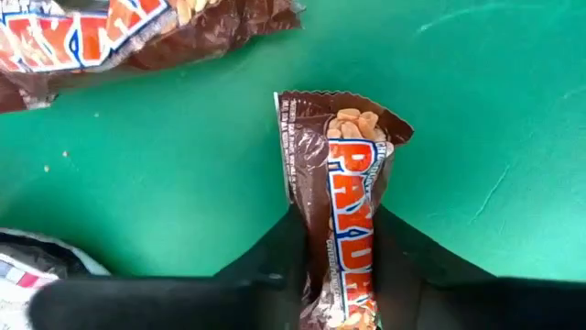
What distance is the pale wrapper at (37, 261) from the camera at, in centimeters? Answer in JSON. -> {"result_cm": 10.4}
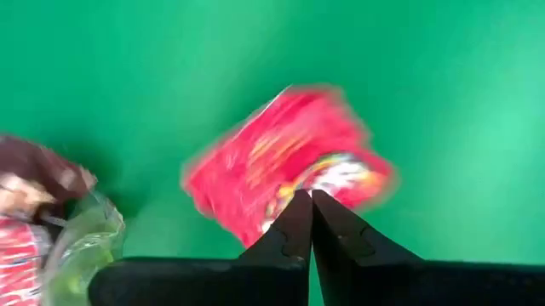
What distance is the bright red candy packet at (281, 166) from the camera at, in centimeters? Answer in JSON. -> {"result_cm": 12.8}
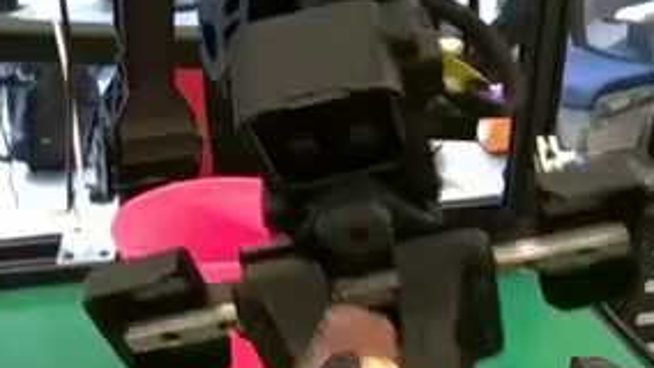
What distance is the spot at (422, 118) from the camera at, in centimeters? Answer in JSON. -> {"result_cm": 23.0}
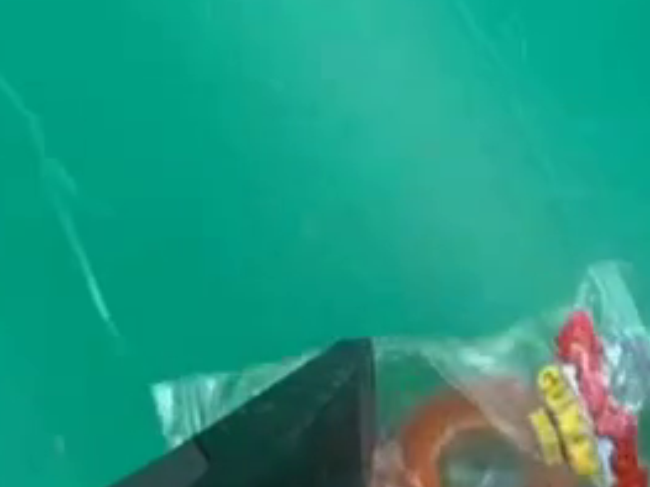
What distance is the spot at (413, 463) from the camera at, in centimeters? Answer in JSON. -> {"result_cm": 11.5}
